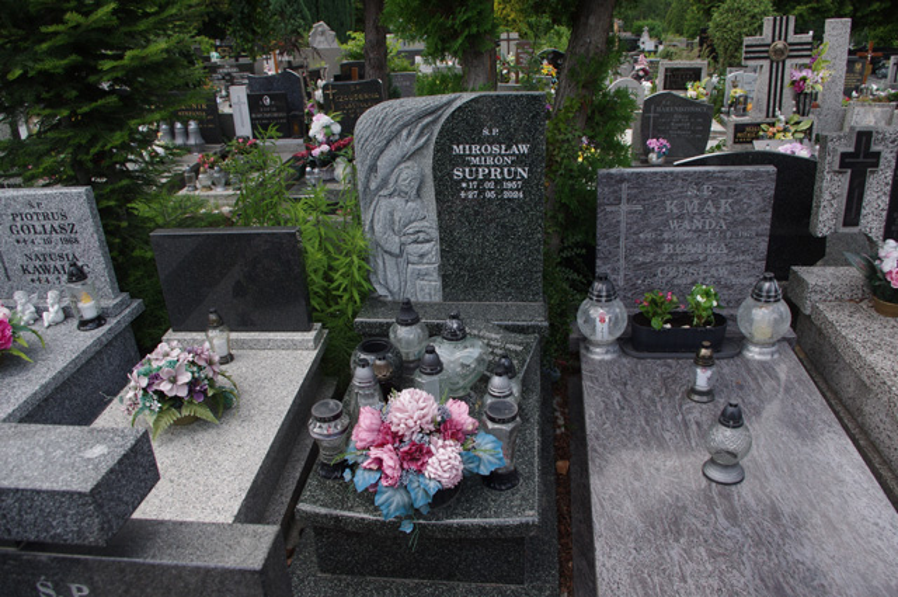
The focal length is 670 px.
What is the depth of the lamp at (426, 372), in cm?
216.6
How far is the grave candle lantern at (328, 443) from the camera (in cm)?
197.2
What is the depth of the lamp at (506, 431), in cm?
188.4
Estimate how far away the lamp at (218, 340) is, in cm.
269.3
